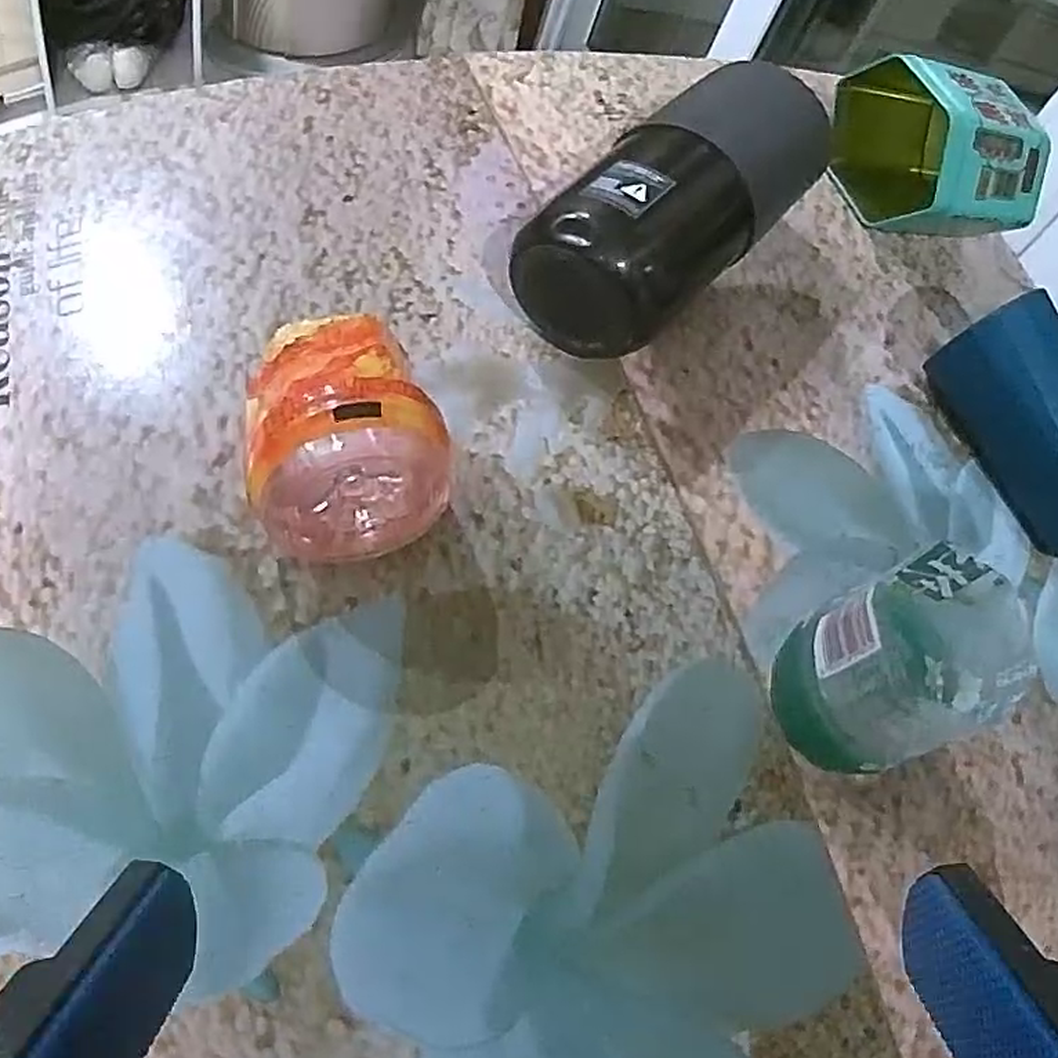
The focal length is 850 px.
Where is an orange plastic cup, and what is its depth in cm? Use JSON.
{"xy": [343, 437], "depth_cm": 22.6}
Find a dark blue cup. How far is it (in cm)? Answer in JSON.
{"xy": [1037, 423], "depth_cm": 33.3}
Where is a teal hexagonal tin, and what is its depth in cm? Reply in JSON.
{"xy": [942, 148], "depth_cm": 34.8}
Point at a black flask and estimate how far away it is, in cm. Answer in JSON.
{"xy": [660, 207], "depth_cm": 28.6}
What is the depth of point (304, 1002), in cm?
23.3
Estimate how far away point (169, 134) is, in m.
0.329
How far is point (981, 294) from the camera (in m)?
0.434
